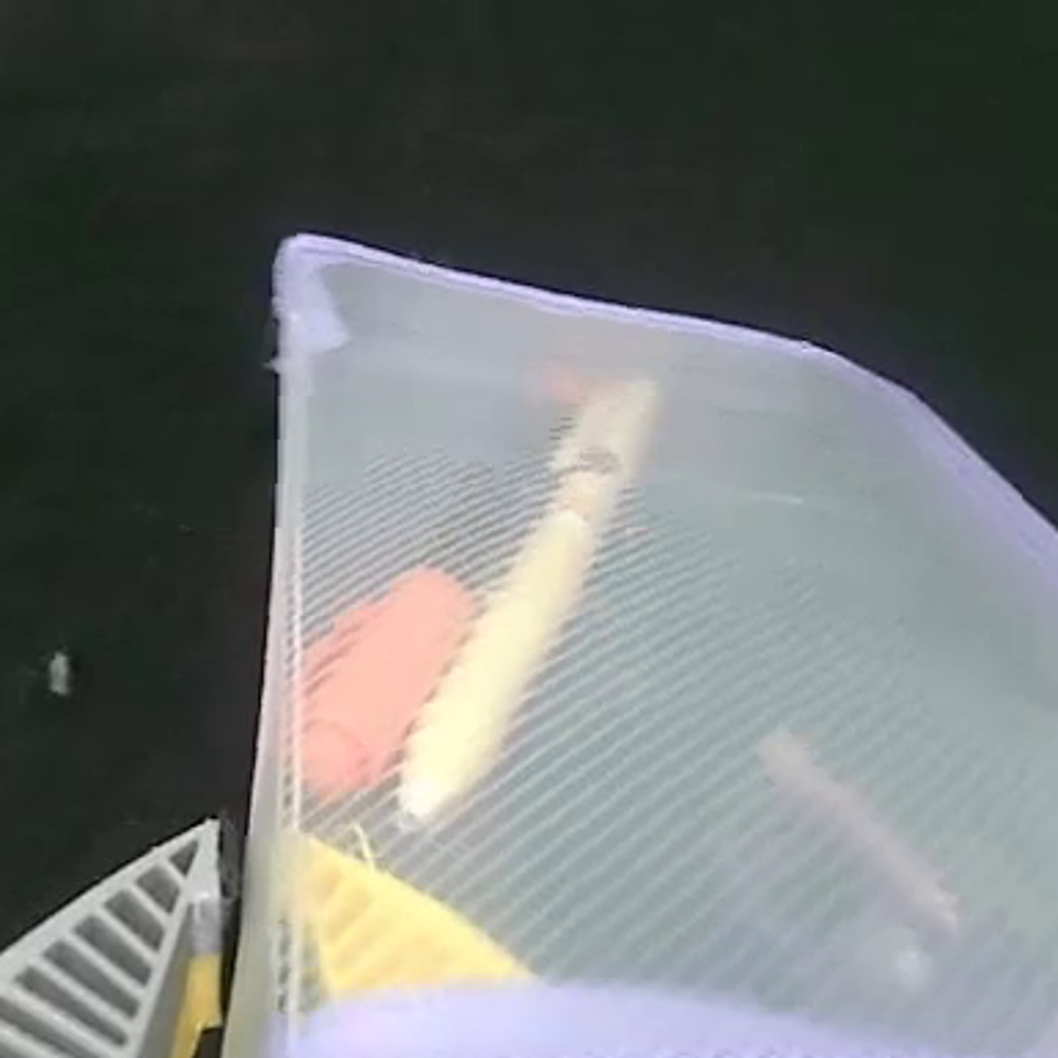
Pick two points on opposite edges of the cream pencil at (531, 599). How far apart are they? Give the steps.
Physical span ≈ 1.4 cm
Opposite edges: (498, 583), (567, 618)
Span in pixels = √((567 − 498)² + (618 − 583)²) = 77 px
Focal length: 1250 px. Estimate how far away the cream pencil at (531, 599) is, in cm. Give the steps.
Depth = focal length × physical span ÷ span in pixels = 1250 × 1.4 ÷ 77 = 22.7 cm
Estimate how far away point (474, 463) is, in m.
0.251
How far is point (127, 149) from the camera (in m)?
0.247
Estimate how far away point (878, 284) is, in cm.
27.7
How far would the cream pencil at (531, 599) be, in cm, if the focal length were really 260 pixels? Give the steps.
Depth = focal length × physical span ÷ span in pixels = 260 × 1.4 ÷ 77 = 4.7 cm
